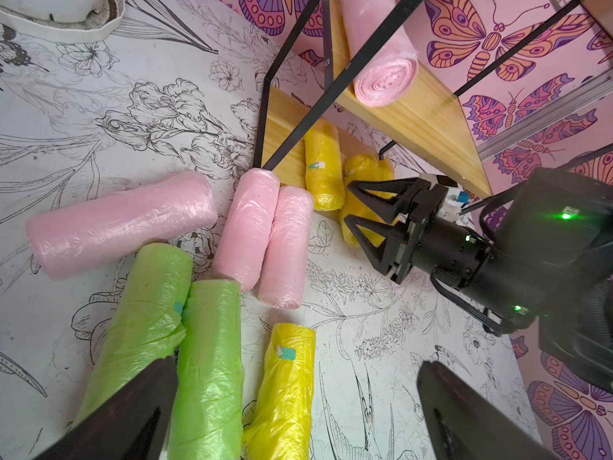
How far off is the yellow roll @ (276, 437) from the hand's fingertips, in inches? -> 7.1 inches
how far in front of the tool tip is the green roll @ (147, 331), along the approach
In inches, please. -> 3.1 inches
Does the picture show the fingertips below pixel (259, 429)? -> no
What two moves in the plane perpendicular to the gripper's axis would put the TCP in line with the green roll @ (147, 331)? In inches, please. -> 4.5 inches to the left, 2.6 inches down
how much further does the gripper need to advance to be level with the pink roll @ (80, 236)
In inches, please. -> 4.5 inches
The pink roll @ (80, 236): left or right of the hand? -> left
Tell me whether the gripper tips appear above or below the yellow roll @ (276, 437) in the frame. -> above
